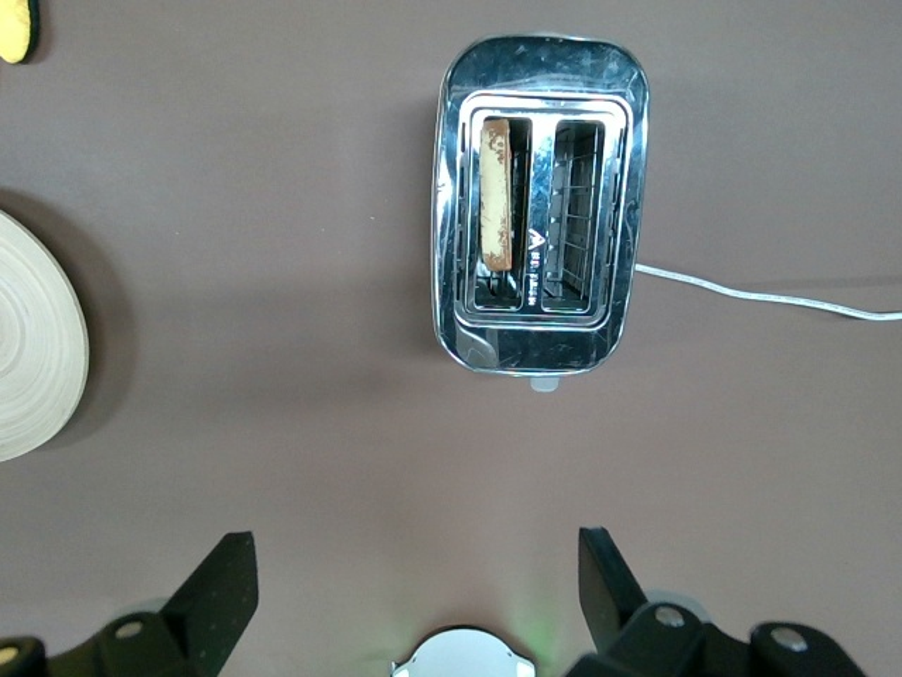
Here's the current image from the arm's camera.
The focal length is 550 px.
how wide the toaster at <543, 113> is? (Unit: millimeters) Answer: I'd estimate 153 millimeters.
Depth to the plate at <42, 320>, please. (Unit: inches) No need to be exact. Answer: Somewhere near 22 inches.
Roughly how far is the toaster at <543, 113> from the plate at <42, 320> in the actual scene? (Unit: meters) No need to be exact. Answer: approx 0.54 meters
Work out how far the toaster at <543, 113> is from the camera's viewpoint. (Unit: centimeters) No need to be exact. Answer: 38 centimeters, roughly.
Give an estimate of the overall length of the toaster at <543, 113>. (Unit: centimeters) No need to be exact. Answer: Roughly 24 centimeters.
